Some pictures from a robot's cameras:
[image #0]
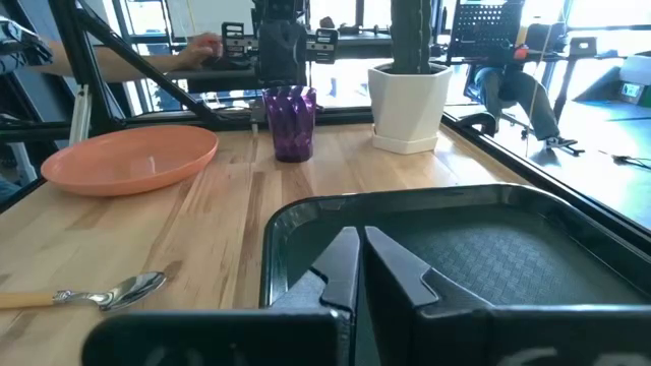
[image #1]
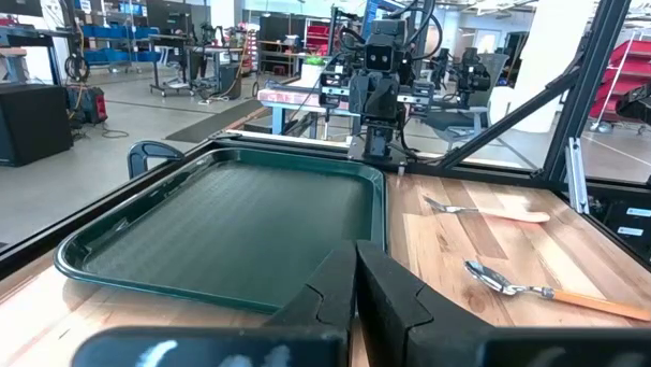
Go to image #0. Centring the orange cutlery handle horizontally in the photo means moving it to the right.
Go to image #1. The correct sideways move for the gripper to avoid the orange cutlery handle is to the left.
